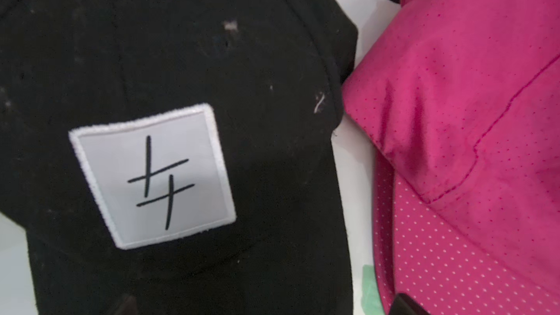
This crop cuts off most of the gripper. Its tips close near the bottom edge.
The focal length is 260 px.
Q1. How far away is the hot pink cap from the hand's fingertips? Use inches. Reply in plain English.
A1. I'd put it at 5.4 in.

